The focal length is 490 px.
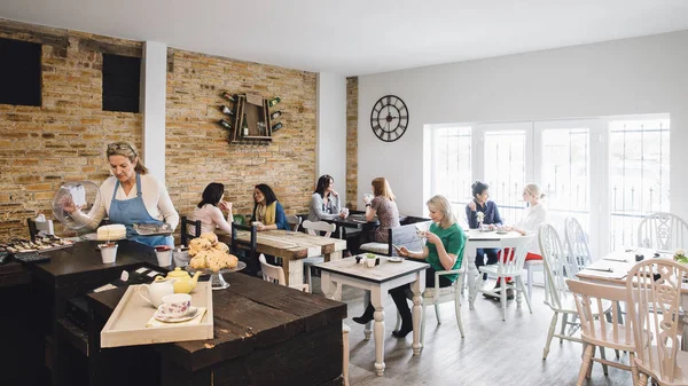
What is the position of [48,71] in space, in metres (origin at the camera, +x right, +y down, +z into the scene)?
(-3.02, -1.24, 5.02)

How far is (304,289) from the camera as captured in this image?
159 inches

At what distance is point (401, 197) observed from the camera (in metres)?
7.41

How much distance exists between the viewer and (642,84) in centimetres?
530

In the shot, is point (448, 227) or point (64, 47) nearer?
point (448, 227)

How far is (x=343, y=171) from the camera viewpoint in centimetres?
802

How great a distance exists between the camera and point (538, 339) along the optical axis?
168 inches

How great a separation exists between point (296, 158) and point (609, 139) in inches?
164

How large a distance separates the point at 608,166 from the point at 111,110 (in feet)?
19.0

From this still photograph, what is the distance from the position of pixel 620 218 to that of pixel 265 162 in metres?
4.60

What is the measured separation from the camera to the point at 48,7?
4406 mm

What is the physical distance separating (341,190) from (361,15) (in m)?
3.72

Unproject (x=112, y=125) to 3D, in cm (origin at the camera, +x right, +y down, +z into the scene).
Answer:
(-259, -76, 548)

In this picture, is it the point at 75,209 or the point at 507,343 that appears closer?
the point at 75,209

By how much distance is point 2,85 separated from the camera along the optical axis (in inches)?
191

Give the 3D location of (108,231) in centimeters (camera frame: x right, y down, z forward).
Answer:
(-146, 24, 304)

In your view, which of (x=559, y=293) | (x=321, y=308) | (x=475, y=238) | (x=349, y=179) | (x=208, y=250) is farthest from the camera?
(x=349, y=179)

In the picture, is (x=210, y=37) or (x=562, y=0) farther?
(x=210, y=37)

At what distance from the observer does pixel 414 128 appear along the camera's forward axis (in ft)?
23.7

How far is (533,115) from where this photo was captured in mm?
6066

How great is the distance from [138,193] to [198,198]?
287 centimetres

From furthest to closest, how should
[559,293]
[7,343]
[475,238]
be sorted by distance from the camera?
[475,238] → [559,293] → [7,343]

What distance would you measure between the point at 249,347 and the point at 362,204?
6.29 meters
